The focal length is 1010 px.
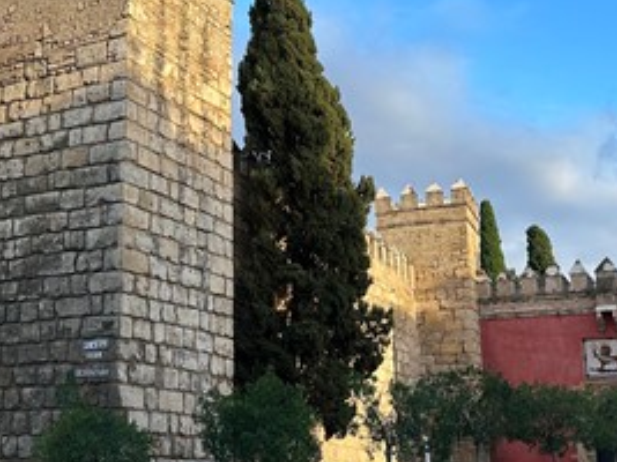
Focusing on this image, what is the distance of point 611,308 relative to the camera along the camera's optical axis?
34.8m

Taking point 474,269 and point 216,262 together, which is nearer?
point 216,262

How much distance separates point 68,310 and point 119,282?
1139 mm

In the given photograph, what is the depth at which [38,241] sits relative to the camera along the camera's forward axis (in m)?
18.5

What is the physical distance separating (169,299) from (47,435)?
4.04 m

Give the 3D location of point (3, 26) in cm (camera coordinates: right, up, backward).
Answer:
(-617, 415, -1994)

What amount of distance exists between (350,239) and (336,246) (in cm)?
48

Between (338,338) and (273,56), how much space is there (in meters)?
6.76

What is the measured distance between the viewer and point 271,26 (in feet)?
79.0

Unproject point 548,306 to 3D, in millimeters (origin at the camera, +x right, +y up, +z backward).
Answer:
(8186, -2565, -35830)

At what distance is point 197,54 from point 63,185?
4.30 metres

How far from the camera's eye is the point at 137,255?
59.1 ft

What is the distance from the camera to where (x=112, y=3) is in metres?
18.8

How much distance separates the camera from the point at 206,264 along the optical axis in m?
20.1

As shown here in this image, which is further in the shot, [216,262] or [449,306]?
[449,306]

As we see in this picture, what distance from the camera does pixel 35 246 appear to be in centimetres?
1847

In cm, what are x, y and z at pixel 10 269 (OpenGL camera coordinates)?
(-562, -72, -1864)

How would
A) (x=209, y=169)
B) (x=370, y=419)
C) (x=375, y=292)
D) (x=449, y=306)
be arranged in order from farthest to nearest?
(x=449, y=306) → (x=375, y=292) → (x=209, y=169) → (x=370, y=419)

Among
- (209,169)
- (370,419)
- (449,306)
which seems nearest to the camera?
(370,419)

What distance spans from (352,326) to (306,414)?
6.44 meters

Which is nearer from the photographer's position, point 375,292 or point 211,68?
point 211,68

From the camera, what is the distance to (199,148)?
20494mm

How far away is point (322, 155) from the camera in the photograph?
23463 millimetres
